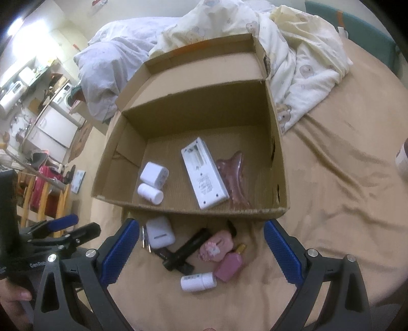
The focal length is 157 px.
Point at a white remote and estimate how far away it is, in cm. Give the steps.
Position in the image: (204, 175)
Edges: (189, 178), (215, 167)
Apparent size = √((215 - 189)² + (178 - 167)²) = 28 px
Real size ≈ 4.7 cm
Distance = focal length × real size / apparent size = 157 × 4.7 / 28 = 26.4 cm
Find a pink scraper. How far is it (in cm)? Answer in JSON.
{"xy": [233, 173], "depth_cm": 24.9}
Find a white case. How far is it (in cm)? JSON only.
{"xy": [160, 232], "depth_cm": 23.6}
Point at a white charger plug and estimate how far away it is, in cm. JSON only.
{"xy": [153, 174], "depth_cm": 28.3}
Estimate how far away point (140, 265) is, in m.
0.238
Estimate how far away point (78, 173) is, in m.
1.373
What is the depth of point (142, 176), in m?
0.288
